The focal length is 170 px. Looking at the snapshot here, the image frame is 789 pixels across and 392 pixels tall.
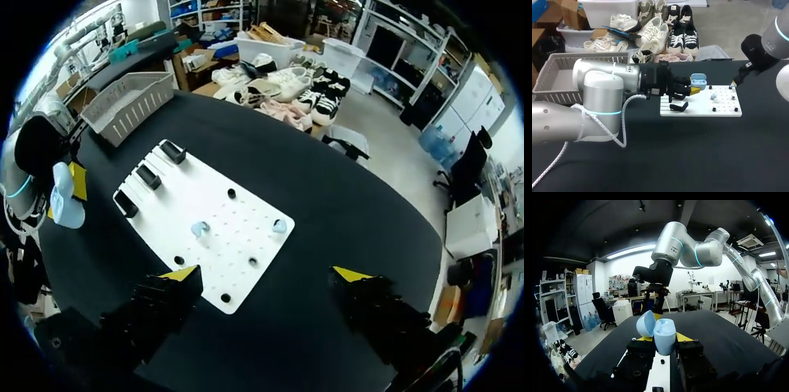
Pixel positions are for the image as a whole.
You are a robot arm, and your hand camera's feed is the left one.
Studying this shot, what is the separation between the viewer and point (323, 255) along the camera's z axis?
0.23 m

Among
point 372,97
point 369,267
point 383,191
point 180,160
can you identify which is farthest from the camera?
point 372,97

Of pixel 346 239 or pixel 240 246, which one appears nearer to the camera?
pixel 240 246

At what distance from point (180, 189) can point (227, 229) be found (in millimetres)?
103

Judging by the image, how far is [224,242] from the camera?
223mm

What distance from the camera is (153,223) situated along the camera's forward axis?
0.733ft

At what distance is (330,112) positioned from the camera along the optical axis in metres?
0.65

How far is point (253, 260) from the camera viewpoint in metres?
0.21

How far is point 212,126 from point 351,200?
0.30 meters

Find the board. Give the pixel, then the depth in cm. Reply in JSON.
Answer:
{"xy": [167, 196], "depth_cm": 24.2}

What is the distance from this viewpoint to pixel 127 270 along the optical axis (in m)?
0.20

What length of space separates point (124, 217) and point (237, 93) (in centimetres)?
66.0

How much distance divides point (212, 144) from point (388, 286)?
0.32m

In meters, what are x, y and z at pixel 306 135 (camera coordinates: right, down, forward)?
(0.083, -0.142, 0.322)

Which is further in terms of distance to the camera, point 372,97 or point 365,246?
point 372,97

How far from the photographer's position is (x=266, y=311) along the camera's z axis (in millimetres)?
198

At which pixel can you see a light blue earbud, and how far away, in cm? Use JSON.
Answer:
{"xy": [199, 229], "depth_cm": 19.9}

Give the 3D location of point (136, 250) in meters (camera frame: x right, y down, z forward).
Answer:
(-0.204, 0.071, 0.210)

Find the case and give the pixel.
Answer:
[65,202]

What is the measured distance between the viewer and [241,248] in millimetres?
222
